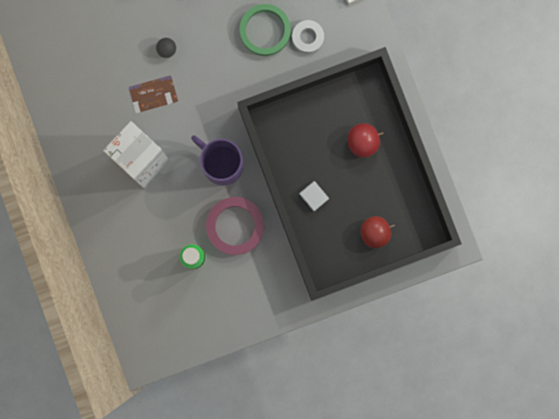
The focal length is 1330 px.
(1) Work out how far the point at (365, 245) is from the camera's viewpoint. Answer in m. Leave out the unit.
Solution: 2.56
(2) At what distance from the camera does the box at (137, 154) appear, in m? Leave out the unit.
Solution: 2.36
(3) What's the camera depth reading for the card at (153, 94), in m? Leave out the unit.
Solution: 2.58
